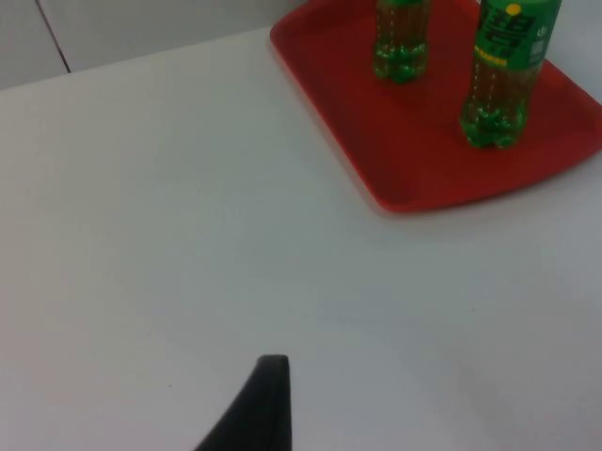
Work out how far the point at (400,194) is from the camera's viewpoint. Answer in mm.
537 mm

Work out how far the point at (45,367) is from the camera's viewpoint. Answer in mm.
452 mm

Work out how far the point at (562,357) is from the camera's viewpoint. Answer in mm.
429 mm

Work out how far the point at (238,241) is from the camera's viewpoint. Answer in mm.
520 mm

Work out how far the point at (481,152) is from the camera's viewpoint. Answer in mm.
568 mm

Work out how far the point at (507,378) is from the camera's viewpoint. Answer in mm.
422 mm

